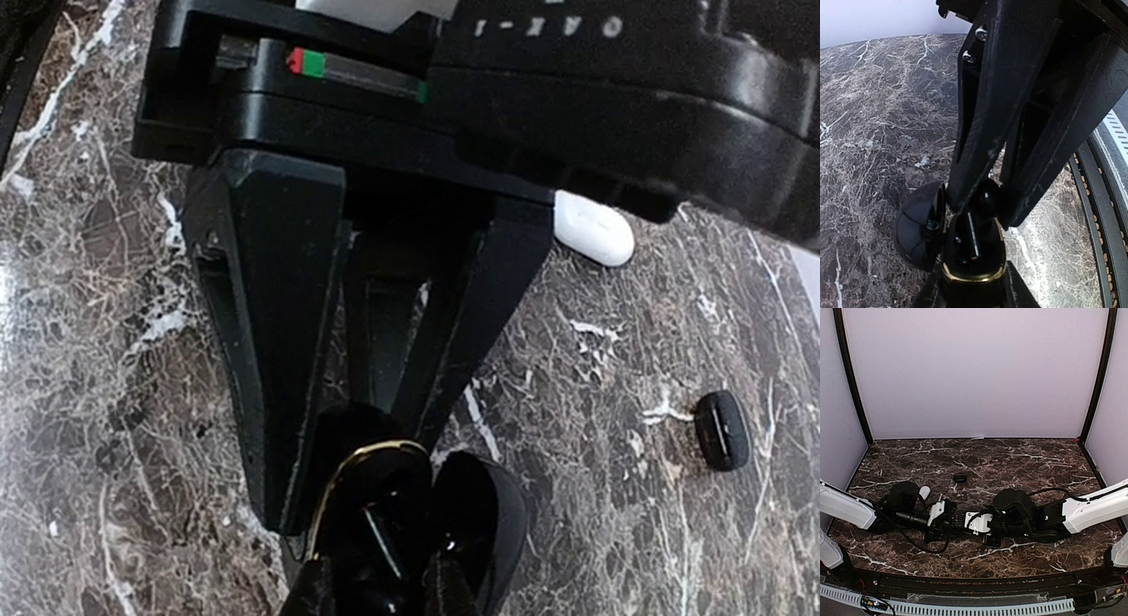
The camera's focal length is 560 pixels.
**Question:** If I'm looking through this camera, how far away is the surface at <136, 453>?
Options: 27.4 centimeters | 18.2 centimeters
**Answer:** 18.2 centimeters

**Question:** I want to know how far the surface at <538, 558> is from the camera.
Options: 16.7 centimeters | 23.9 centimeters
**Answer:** 23.9 centimeters

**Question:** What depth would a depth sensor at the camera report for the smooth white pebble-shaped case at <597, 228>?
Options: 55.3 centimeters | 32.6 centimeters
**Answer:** 32.6 centimeters

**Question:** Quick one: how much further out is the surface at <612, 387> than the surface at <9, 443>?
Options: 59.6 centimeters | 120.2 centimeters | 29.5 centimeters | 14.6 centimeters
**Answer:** 14.6 centimeters

